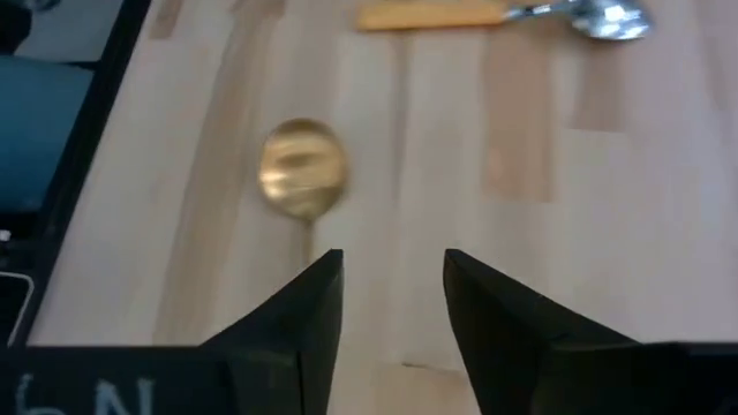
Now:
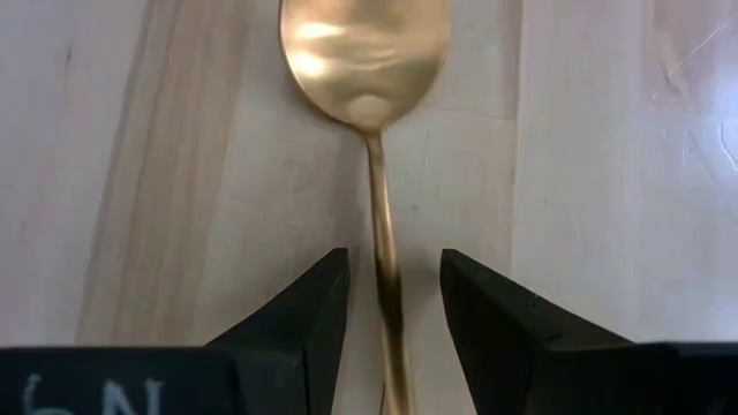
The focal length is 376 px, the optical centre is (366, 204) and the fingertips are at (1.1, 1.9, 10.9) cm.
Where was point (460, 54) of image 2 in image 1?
[366, 175]
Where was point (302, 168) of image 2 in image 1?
[271, 244]
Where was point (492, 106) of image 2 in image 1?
[384, 202]
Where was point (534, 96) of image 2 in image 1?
[409, 195]
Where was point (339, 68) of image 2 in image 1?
[290, 188]
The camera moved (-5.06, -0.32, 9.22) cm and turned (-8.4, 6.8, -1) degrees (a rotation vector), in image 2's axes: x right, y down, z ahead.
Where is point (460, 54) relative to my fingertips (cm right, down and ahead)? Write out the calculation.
Match in image 1: (366, 175)
Lens distortion: small
Corrected for the turn = (366, 175) rotated by (8.4, -6.8, 1) degrees = (322, 118)
Parallax in x = 322 - 460 = -138 px
Pixels from centre = 322 - 366 = -44 px
Depth = (focal length · move right - pixels from centre · move ahead) / parallax = (376 · (-5.06) - (-44) · 9.22) / (-138) = (-1902.56 - (-405.68)) / (-138) = -1496.88 / (-138) = 10.8 cm
Right of the camera = (x - centre x) · depth / focal length = (460 - 366) · 10.8 / 376 = 2.7 cm
Down from the camera = (y - centre y) · depth / focal length = (54 - 204) · 10.8 / 376 = -4.3 cm
Offset = (right, down, depth) - fingertips = (2.7, -4.3, 10.8) - (1.1, 1.9, 10.9) = (1.6, -6.2, -0.1) cm
Is that point where the fingertips would close? no
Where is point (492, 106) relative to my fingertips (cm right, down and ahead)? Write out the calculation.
Match in image 1: (384, 202)
Lens distortion: small
Corrected for the turn = (384, 202) rotated by (8.4, -6.8, 1) degrees = (340, 146)
Parallax in x = 340 - 492 = -152 px
Pixels from centre = 340 - 366 = -26 px
Depth = (focal length · move right - pixels from centre · move ahead) / parallax = (376 · (-5.06) - (-26) · 9.22) / (-152) = (-1902.56 - (-239.72)) / (-152) = -1662.84 / (-152) = 10.9 cm
Right of the camera = (x - centre x) · depth / focal length = (492 - 366) · 10.9 / 376 = 3.7 cm
Down from the camera = (y - centre y) · depth / focal length = (106 - 204) · 10.9 / 376 = -2.8 cm
Offset = (right, down, depth) - fingertips = (3.7, -2.8, 10.9) - (1.1, 1.9, 10.9) = (2.6, -4.7, 0.0) cm
Is that point where the fingertips would close? no
